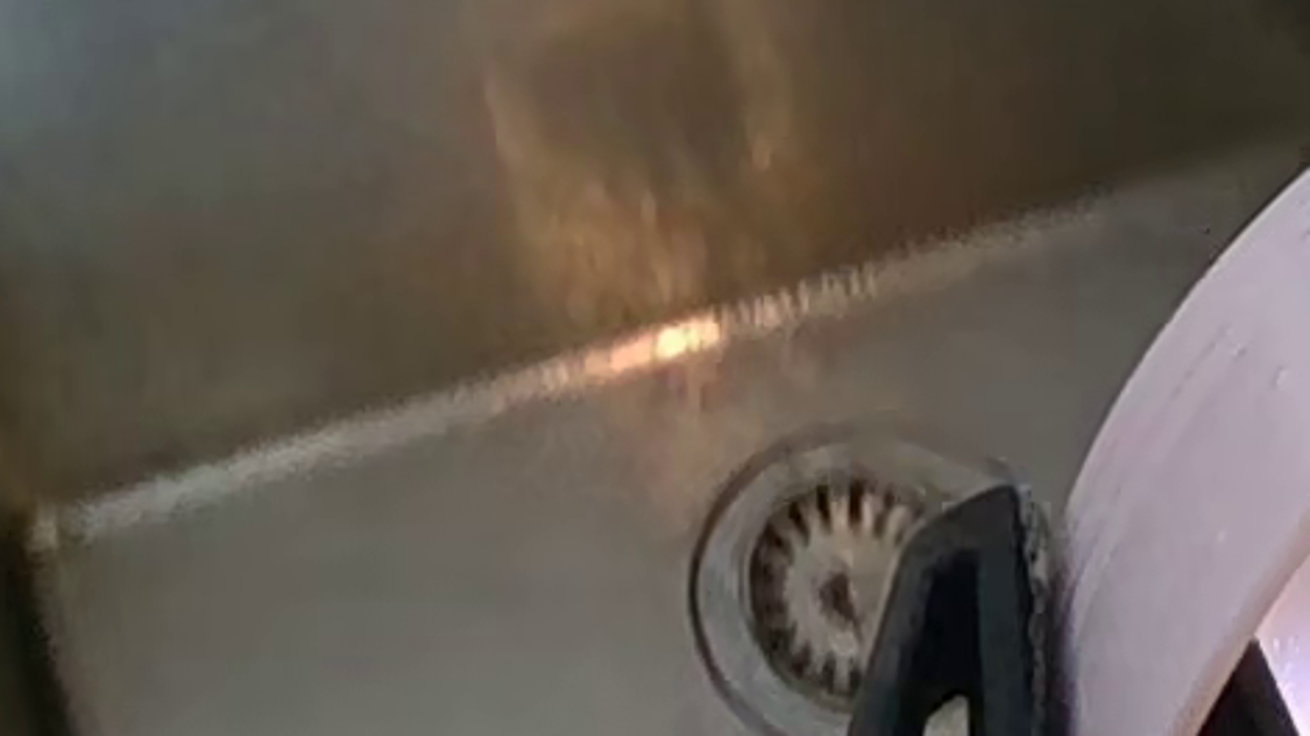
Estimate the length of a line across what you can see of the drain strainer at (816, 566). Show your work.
Actual span ≈ 10.3 cm
Opposite edges: (731, 702), (896, 440)
Span in pixels = √((896 − 731)² + (702 − 440)²) = 310 px
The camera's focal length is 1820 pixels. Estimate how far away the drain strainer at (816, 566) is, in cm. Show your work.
Distance = focal length × actual span ÷ span in pixels = 1820 × 10.3 ÷ 310 = 60.5 cm
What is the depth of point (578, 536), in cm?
56.5
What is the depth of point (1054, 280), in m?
0.61
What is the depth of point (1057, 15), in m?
0.53
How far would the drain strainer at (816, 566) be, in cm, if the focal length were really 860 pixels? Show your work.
Distance = focal length × actual span ÷ span in pixels = 860 × 10.3 ÷ 310 = 28.6 cm
